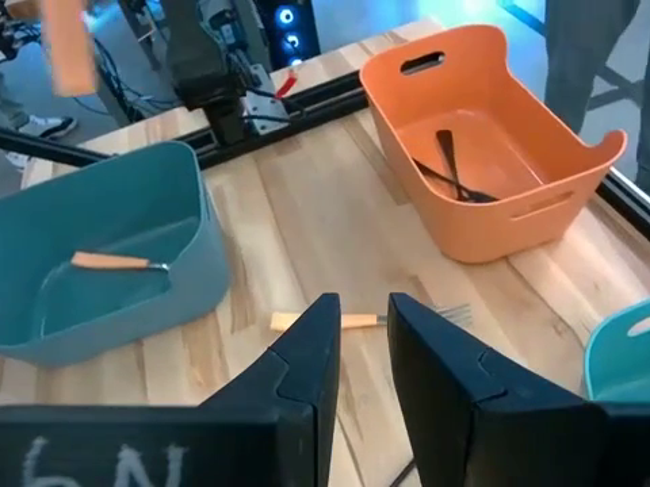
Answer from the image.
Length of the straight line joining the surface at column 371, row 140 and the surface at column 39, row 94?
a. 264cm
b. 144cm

a

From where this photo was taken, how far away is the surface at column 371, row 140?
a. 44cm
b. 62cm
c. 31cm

b

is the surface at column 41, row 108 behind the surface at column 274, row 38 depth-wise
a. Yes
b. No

a

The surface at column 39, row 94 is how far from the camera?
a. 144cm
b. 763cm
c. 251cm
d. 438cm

c

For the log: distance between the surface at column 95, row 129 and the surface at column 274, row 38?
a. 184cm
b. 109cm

b

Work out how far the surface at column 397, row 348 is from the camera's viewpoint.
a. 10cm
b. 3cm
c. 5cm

a

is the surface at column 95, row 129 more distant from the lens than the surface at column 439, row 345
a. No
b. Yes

b

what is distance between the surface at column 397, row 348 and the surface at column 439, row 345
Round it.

2cm.

